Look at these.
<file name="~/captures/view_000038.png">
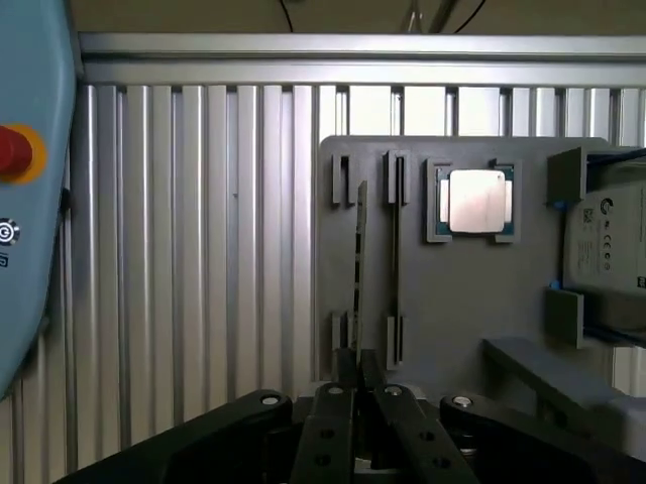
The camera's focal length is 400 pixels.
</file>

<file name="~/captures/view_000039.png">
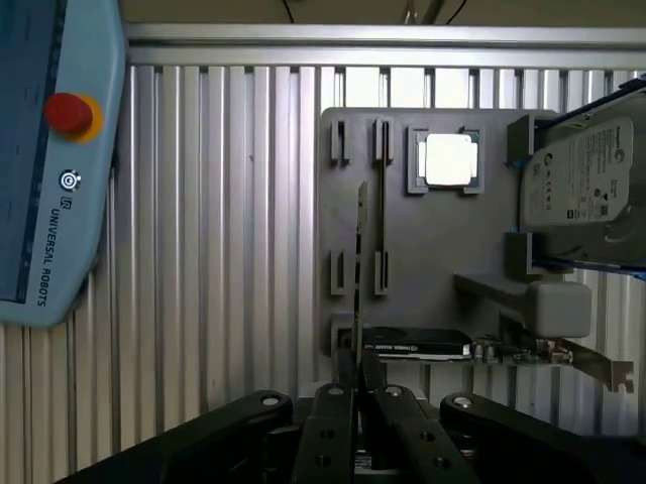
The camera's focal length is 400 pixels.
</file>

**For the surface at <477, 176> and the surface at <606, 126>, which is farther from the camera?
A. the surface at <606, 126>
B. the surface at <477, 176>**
B

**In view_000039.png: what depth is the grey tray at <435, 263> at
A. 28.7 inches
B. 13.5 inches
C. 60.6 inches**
B

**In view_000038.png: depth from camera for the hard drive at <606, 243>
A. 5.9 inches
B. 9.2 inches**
B

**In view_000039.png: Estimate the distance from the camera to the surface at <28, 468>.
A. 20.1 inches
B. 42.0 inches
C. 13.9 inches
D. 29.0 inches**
C

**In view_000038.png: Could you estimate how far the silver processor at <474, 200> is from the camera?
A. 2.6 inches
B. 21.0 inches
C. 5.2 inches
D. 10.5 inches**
D

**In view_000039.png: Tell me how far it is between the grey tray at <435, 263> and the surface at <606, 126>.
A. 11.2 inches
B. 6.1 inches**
B

